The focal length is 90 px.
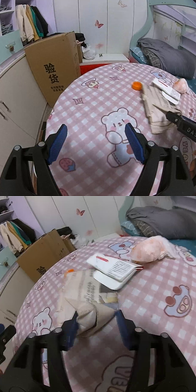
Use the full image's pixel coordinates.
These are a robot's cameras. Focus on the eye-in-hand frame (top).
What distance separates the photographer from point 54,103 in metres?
1.046

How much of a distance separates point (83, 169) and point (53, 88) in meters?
0.921

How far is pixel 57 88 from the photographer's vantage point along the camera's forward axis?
35.35 inches

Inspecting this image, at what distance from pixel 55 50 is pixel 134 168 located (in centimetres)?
80.9

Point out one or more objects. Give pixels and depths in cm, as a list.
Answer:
- tablecloth (88,105): 21.6 cm
- orange peel (136,86): 24.6 cm
- box (52,66): 71.2 cm

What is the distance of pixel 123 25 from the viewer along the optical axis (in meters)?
1.010

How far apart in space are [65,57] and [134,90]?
644 mm

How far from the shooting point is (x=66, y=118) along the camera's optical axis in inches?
7.58

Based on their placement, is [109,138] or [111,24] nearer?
[109,138]

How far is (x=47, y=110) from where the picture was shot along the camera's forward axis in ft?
3.474

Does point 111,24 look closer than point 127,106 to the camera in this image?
No

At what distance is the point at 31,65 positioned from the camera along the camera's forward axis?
66.5 centimetres

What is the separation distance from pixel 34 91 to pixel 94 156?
3.071 feet

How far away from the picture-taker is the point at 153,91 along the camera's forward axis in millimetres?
220

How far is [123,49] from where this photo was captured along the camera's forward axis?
129.6cm

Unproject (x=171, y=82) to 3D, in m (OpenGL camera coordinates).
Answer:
(0.293, 0.065, -0.283)

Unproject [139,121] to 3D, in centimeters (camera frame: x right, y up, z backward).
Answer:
(9.0, -5.0, -18.0)
